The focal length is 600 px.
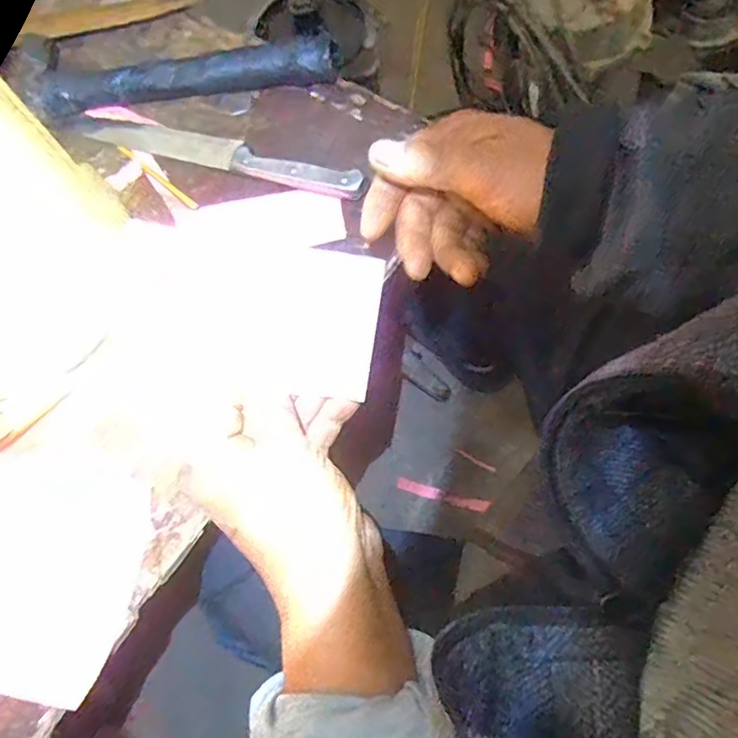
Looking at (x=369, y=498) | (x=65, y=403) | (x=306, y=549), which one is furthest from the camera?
(x=369, y=498)

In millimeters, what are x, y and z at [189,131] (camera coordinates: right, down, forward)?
(-160, -212, 534)

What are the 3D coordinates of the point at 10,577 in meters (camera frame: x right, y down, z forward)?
(-0.248, 0.144, 0.413)

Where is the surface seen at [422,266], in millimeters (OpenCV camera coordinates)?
(32, -62, 360)

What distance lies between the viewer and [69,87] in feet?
1.714

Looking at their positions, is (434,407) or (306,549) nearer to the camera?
(306,549)

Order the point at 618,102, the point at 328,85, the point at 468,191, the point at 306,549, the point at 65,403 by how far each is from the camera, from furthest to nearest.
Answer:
the point at 618,102 > the point at 328,85 > the point at 65,403 > the point at 468,191 > the point at 306,549

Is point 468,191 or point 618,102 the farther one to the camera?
point 618,102

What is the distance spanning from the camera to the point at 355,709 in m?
0.256

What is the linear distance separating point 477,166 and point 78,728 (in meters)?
1.002

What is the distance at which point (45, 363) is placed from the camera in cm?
46.3

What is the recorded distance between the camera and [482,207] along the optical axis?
0.328 m

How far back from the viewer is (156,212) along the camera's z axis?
50.1cm

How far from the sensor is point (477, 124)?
32.0cm

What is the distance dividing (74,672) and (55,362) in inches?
8.71

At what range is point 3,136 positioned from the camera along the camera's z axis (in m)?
0.476

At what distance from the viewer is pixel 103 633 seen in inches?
15.69

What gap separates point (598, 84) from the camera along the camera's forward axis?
0.841 metres

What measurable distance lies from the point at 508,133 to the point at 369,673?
0.904 ft

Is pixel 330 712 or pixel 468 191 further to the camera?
pixel 468 191

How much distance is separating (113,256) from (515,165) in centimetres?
33.8

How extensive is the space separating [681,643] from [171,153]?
511 millimetres

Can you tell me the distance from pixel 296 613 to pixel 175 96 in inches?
18.20
